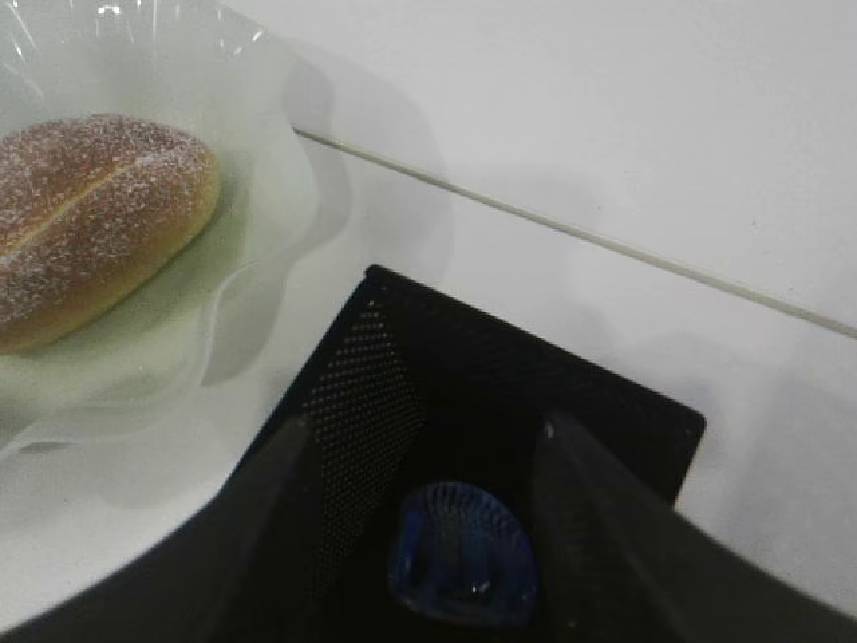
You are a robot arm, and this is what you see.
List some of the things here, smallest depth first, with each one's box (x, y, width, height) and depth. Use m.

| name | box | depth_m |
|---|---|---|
| brown bread roll | [0, 114, 220, 240] | 0.220 |
| clear glass bowl | [0, 0, 317, 458] | 0.279 |

